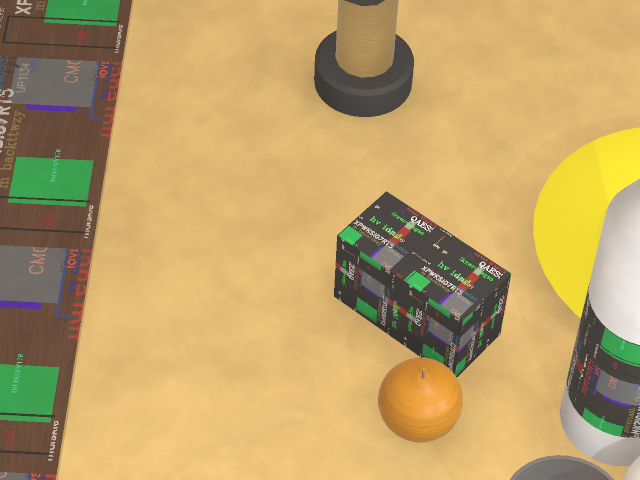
**How far is the spot at (560, 475) away from the box @ (420, 283)? Use feet. Number only.**
0.6

**What's the camera depth reading for the spot at (269, 365)? Use feet. Number only.**
4.6

**depth from camera for the box @ (420, 283)
Use feet. Number only.**
4.5

**I want to know how far the spot at (383, 140) is from the camera. Use feet. Number only.**
5.1

